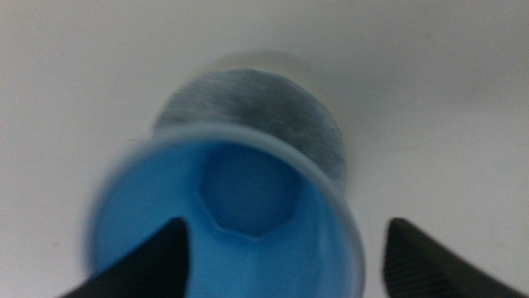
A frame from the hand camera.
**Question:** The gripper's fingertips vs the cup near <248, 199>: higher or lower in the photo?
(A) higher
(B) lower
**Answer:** B

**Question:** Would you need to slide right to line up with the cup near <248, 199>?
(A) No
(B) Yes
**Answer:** A

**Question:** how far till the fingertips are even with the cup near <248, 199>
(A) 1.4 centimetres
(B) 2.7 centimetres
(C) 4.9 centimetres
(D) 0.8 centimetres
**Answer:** C

